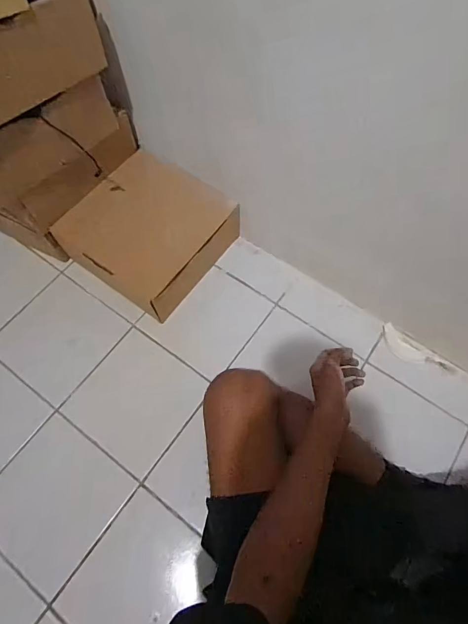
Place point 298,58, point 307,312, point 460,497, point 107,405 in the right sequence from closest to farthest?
point 460,497 → point 298,58 → point 107,405 → point 307,312

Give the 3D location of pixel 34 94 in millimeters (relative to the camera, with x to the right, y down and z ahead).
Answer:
(-288, -314, 543)

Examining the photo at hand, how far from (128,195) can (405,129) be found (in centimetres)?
48.7

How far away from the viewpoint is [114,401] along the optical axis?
682 millimetres

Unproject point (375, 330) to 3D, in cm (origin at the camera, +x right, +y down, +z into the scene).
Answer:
(27.3, 3.5, 72.8)

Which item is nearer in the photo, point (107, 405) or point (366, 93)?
point (366, 93)

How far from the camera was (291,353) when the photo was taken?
706 millimetres

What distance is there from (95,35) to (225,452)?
641 mm

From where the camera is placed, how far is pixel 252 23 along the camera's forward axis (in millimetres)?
547

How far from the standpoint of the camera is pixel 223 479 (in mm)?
539

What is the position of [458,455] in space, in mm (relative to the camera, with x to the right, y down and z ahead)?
(376, 240, 630)

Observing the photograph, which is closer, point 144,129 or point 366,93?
point 366,93

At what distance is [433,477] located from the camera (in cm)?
61.1

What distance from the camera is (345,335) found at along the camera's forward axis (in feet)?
2.463

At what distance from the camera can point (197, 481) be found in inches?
25.44

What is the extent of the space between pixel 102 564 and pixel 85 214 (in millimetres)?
583

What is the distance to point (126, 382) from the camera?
27.29 inches

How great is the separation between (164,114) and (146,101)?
0.123 feet

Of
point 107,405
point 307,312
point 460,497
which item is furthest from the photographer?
point 307,312

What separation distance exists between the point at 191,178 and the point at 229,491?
57.8 cm

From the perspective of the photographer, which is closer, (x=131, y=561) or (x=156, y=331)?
(x=131, y=561)

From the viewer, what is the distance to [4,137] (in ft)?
1.804

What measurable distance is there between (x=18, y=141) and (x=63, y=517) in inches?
23.28
